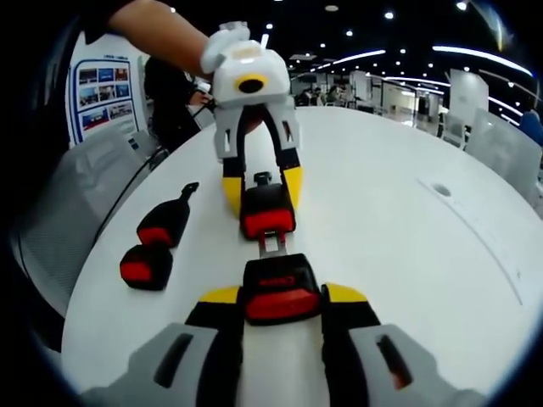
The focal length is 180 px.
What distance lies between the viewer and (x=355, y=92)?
171.04 inches

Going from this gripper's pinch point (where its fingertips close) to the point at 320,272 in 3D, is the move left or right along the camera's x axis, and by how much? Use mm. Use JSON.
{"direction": "right", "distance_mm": 30}

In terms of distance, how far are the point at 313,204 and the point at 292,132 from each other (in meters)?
0.09

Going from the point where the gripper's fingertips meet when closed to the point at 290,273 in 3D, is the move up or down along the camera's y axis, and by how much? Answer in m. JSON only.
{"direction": "up", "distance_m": 0.020}

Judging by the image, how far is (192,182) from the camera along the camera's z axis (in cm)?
30.0

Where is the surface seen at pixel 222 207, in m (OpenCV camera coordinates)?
(-0.071, -0.001, 0.224)

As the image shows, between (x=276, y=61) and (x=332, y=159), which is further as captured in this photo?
(x=332, y=159)

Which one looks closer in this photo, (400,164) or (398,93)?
(400,164)

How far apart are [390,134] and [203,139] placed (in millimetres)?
706

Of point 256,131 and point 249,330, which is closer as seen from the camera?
point 249,330

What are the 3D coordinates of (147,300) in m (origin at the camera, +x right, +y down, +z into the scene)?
(-0.119, 0.085, 0.115)

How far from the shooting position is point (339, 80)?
4550 millimetres

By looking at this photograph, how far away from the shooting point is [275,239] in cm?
16.5

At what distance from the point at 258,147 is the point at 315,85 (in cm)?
608.1

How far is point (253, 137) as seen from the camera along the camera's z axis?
1.716 feet

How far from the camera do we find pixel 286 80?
129 millimetres

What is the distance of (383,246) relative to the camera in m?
0.15

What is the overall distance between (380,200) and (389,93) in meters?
6.36

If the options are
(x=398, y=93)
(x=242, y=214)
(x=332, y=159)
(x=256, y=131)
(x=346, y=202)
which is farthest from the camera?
(x=398, y=93)

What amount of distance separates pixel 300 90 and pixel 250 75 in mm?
6234

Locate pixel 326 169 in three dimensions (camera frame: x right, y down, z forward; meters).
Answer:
(0.081, -0.066, 0.292)

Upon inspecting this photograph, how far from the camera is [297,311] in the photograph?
9.5 cm

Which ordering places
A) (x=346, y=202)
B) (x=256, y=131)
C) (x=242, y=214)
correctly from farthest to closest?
(x=256, y=131) → (x=346, y=202) → (x=242, y=214)

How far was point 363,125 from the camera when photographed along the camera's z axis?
0.61m

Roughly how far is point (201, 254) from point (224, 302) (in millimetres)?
91

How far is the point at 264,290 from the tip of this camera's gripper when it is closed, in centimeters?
3.1

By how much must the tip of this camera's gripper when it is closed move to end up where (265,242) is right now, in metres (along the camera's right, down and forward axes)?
(-0.016, -0.030, 0.037)
